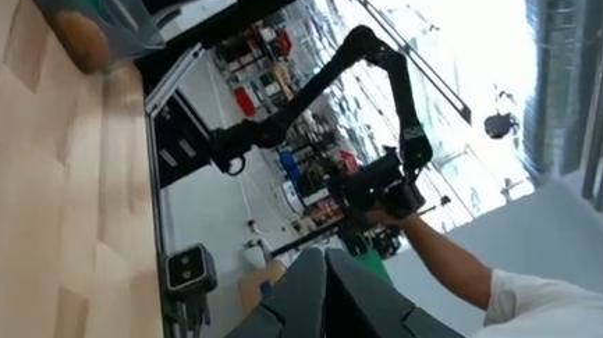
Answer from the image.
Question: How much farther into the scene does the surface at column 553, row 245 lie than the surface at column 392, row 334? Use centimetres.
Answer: Around 313 centimeters, I think.

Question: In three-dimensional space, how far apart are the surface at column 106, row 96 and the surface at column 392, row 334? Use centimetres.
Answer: Estimated: 59 centimeters.

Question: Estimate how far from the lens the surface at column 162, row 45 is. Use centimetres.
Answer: That's 65 centimeters.

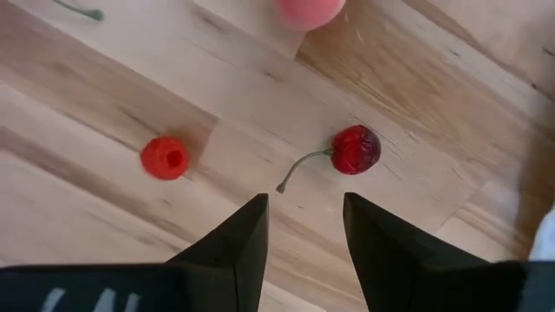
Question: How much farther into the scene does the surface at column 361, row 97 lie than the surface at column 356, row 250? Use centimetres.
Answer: Around 5 centimeters, I think.

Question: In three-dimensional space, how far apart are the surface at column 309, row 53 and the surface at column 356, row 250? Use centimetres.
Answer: Estimated: 9 centimeters.

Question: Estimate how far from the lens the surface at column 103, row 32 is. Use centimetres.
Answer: That's 14 centimeters.

